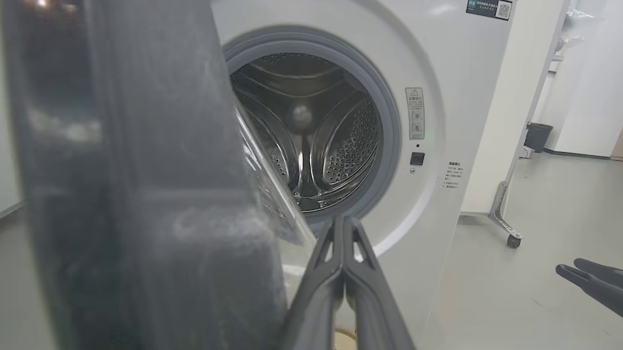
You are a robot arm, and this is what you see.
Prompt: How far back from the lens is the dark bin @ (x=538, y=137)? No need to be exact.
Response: 293 centimeters

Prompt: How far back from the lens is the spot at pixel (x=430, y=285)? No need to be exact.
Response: 55 centimeters

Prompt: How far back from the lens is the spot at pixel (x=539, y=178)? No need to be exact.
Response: 212 centimeters

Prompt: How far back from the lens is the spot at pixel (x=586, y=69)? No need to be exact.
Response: 258 centimeters

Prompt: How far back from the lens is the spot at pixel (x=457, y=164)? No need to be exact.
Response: 46 centimeters

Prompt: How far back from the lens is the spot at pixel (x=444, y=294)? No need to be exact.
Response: 83 centimeters

